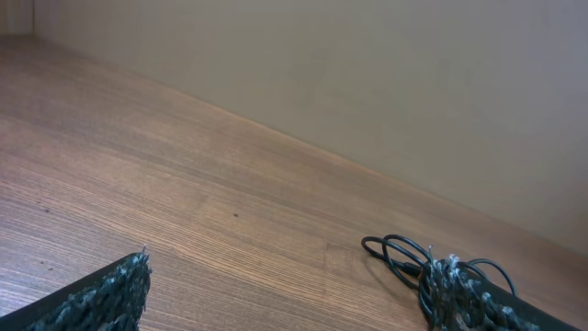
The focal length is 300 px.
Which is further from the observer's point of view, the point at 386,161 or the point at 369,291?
the point at 386,161

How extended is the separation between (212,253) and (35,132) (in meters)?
0.26

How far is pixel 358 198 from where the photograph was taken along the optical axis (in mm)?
521

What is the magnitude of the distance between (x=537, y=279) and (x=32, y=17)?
1.04 m

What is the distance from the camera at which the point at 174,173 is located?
0.39 meters

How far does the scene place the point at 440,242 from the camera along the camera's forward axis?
50.0 centimetres

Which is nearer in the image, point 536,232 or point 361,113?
point 361,113

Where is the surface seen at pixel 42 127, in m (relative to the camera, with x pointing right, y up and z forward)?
(-0.313, 0.049, 0.366)

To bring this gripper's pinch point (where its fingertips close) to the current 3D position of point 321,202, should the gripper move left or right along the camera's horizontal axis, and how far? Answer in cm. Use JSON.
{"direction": "right", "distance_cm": 4.2}

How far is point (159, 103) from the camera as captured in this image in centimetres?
53.1

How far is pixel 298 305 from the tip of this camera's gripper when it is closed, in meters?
0.22

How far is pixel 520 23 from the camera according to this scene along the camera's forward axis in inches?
19.67

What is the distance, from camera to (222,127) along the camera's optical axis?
0.55 meters

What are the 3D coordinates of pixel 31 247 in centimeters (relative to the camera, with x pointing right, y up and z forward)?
(-21.6, -6.7, 24.2)

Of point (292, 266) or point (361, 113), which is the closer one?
point (292, 266)

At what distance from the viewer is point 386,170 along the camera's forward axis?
2.134 feet

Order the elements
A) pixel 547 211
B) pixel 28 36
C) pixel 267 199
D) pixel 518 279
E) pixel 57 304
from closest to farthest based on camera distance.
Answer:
pixel 57 304 → pixel 267 199 → pixel 518 279 → pixel 28 36 → pixel 547 211

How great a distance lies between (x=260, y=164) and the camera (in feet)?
1.61

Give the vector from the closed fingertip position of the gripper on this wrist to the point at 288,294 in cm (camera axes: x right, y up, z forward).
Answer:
(-0.6, -9.6, 20.5)

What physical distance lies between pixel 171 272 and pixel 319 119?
42.5cm

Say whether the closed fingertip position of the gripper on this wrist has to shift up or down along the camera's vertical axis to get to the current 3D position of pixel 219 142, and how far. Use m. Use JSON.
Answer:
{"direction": "up", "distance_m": 0.074}

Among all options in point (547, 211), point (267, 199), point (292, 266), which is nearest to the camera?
point (292, 266)

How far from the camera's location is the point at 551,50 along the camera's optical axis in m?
0.51

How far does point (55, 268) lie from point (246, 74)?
0.45 m

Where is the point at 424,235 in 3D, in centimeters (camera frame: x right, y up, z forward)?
(21.9, -11.7, 49.9)

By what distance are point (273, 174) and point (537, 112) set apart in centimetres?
51.9

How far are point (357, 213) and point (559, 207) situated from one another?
20.33 inches
